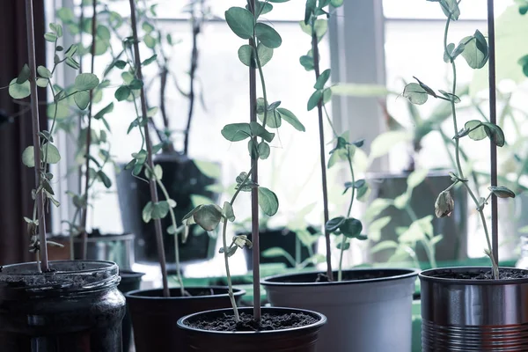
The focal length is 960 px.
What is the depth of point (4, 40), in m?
0.893
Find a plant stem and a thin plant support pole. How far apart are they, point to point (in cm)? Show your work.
Plant stem: pixel (458, 160), depth ≈ 62.0 cm
Thin plant support pole: pixel (322, 157), depth ≈ 71.4 cm
Difference across the image ≈ 8.2 cm
Depth difference = 71.4 - 62.0 = 9.4 cm
Total distance = sqrt(difference across the image^2 + depth difference^2) = sqrt(8.2^2 + 9.4^2) = 12.5 cm
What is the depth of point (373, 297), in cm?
66.6
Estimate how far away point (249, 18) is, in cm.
57.8
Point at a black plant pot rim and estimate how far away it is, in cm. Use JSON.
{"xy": [313, 275], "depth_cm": 73.3}
